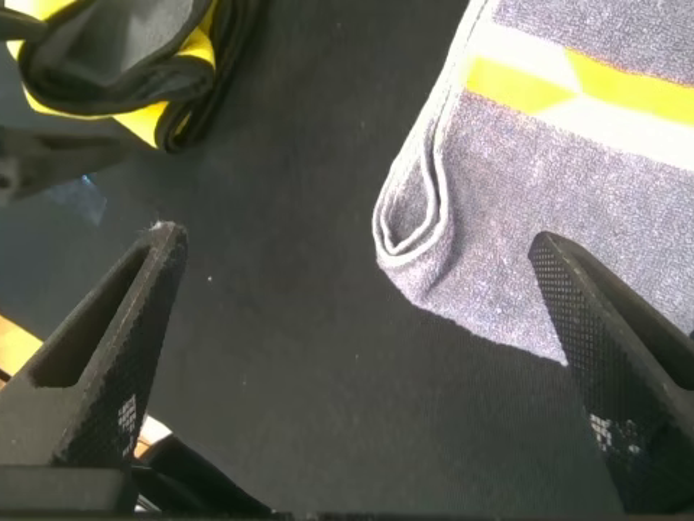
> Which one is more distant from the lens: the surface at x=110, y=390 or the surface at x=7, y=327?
Probably the surface at x=7, y=327.
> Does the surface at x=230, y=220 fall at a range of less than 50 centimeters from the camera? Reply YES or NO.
YES
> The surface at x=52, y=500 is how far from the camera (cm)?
It's 5.8 centimeters away.
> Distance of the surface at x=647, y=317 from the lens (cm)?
Roughly 9.6 centimeters.
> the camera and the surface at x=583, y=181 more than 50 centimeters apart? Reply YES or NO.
NO
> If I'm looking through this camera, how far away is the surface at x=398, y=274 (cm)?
23.5 centimeters, roughly.
